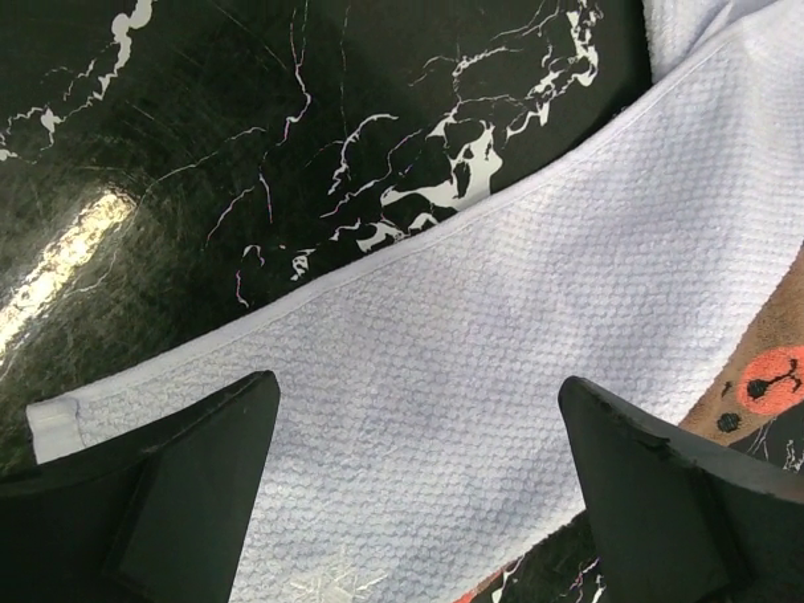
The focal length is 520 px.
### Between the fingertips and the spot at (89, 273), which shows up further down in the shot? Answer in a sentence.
In the shot, the fingertips appear further down.

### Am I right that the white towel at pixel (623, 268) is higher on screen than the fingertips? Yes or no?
Yes.

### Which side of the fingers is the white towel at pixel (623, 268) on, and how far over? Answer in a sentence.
With respect to the gripper tips, the lateral displacement of the white towel at pixel (623, 268) is 3.4 inches right.

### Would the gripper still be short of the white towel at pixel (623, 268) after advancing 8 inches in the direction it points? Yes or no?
No.

